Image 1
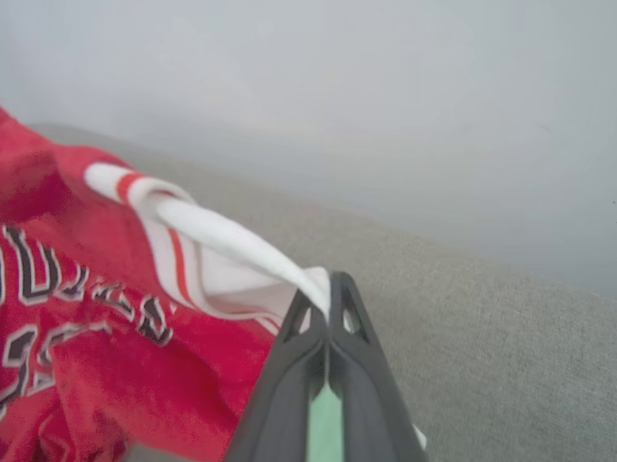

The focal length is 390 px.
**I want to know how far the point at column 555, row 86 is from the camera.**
13 inches.

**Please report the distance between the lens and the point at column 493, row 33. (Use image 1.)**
Somewhere near 13 inches.

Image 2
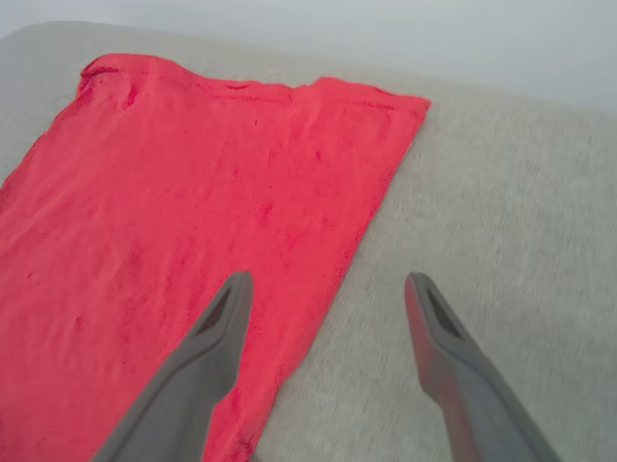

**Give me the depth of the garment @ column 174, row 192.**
It's 12 inches away.

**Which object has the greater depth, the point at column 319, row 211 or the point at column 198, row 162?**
Farther: the point at column 198, row 162

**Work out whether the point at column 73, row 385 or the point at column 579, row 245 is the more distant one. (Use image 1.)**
My answer is the point at column 579, row 245.

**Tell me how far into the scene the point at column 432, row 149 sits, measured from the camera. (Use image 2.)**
11 inches, roughly.

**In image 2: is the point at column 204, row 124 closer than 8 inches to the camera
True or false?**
False.

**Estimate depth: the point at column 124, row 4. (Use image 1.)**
It's about 20 inches away.

